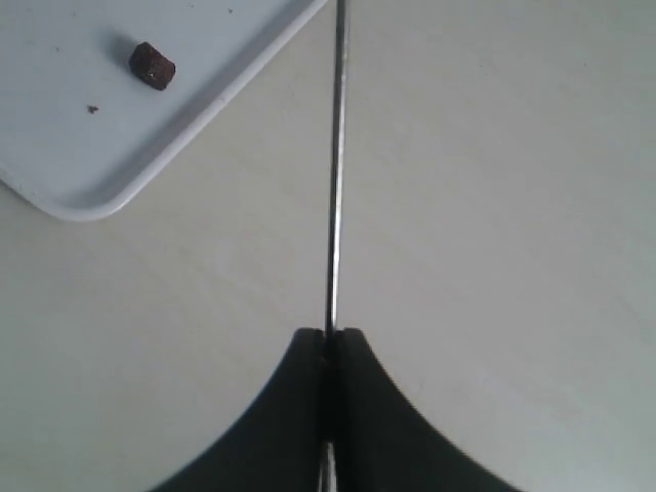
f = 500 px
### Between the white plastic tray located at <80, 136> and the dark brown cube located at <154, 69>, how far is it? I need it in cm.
Roughly 5.8 centimetres

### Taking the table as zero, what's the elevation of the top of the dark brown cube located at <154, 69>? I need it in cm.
Roughly 1.8 centimetres

